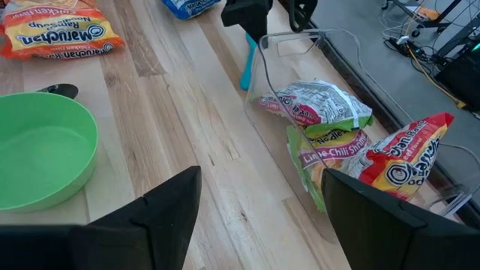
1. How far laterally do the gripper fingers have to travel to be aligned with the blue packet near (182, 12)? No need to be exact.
110mm to the left
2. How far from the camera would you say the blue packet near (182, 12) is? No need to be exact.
419mm
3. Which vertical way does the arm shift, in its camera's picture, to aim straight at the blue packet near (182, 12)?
up
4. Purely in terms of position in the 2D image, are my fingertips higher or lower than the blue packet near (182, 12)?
lower
